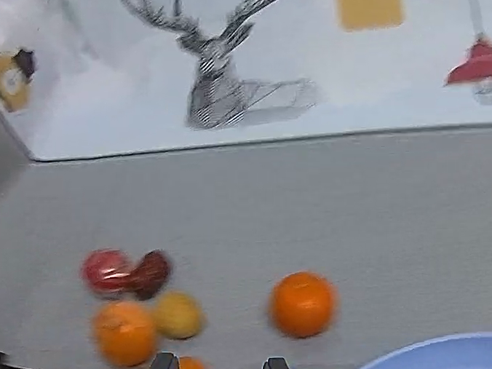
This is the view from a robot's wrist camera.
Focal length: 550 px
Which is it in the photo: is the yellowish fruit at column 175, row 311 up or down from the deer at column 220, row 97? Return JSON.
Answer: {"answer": "down"}
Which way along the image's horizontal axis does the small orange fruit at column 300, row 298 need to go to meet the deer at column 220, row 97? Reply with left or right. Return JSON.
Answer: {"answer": "left"}
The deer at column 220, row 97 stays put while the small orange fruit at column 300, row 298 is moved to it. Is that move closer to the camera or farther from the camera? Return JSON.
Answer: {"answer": "farther"}
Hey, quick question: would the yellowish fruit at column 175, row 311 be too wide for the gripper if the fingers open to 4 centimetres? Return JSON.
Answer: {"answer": false}
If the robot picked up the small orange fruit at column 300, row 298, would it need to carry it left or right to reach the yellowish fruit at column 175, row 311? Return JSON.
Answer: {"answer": "left"}
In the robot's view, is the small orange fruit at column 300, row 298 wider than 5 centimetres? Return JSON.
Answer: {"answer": false}
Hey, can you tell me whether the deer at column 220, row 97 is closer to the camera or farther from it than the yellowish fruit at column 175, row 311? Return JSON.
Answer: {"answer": "farther"}
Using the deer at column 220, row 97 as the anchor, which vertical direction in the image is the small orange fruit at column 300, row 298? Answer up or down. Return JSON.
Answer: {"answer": "down"}
